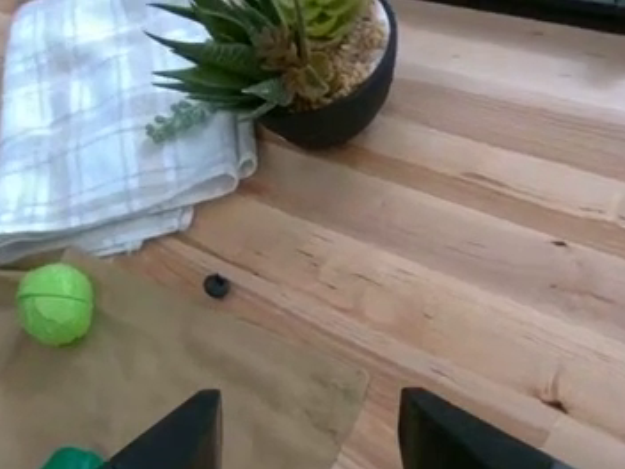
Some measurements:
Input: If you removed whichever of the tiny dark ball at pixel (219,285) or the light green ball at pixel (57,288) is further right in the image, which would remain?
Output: the light green ball
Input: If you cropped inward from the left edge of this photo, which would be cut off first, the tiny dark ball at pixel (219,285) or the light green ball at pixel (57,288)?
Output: the light green ball
